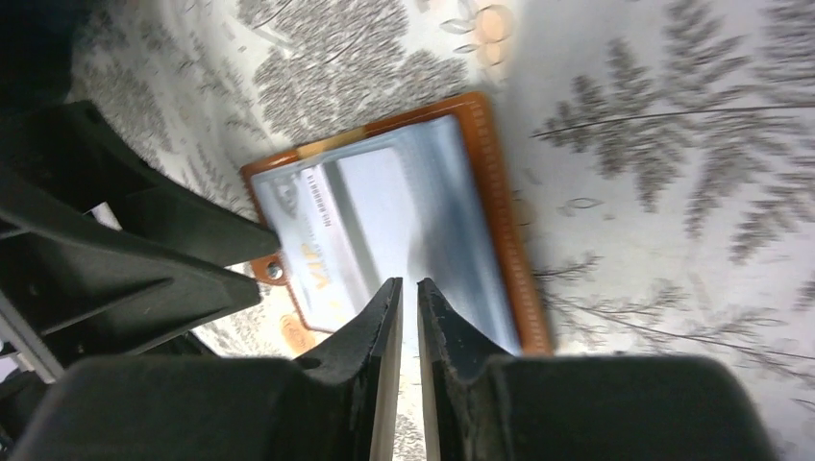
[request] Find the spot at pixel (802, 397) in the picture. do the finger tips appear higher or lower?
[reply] higher
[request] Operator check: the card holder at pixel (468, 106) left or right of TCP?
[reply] right
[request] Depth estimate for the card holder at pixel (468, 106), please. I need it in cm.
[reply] 13.0 centimetres
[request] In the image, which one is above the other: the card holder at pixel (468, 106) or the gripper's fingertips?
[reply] the card holder at pixel (468, 106)
